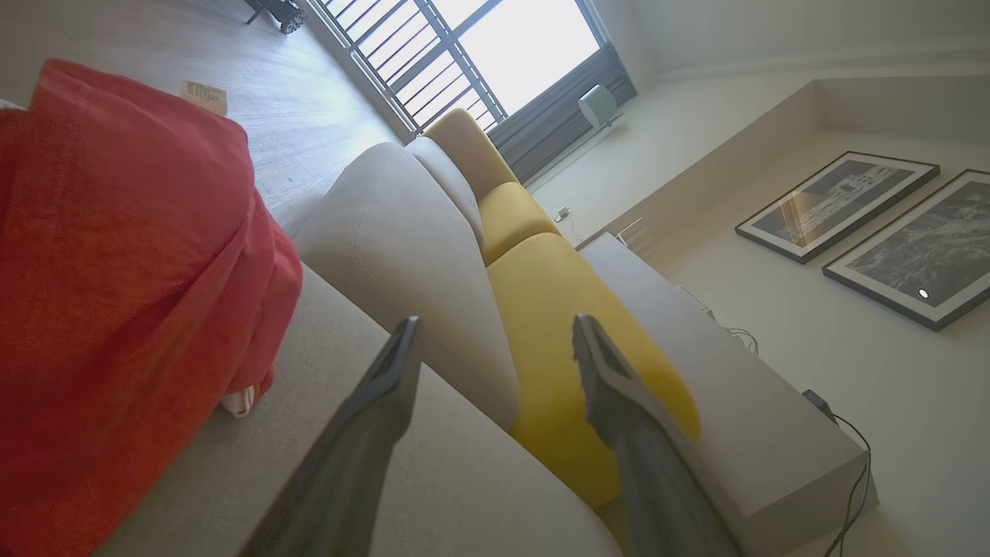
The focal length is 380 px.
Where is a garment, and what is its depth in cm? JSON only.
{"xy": [117, 271], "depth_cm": 16.4}
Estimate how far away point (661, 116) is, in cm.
247.4
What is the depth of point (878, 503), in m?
0.750
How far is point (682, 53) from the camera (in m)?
2.694
